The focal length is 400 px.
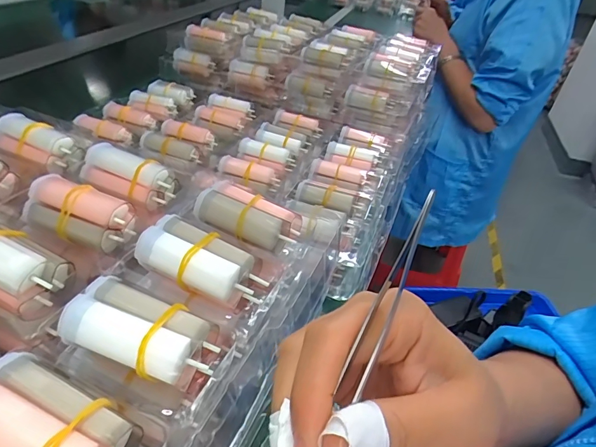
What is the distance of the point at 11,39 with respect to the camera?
1.426m

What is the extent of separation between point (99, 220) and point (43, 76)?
150.7cm

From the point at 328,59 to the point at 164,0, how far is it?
5.294 feet

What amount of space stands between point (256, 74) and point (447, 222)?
2.341 feet

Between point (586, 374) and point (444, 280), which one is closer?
point (586, 374)

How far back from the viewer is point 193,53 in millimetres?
611

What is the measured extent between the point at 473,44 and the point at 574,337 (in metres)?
0.904

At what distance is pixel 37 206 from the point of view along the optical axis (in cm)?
25.0

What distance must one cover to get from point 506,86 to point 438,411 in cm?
90.8

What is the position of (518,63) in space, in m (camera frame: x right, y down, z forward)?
(0.472, -0.344, 0.857)

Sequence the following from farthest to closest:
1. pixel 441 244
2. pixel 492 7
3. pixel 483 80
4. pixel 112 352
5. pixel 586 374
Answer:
pixel 441 244, pixel 492 7, pixel 483 80, pixel 586 374, pixel 112 352

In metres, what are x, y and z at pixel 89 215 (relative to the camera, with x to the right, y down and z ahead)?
(-0.126, -0.005, 0.243)

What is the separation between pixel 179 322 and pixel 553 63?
104.6 centimetres

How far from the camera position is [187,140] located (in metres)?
0.479

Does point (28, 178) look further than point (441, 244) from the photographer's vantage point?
No

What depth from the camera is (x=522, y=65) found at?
0.855 metres

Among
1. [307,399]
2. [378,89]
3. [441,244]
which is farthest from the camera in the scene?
[441,244]

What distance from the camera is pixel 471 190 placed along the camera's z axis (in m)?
1.035

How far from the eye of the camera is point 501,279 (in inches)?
59.14

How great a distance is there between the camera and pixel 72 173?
1.031 feet

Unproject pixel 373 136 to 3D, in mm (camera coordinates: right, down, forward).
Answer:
(98, -113, 521)

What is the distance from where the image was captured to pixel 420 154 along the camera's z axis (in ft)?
2.119

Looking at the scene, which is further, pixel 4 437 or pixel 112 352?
pixel 112 352
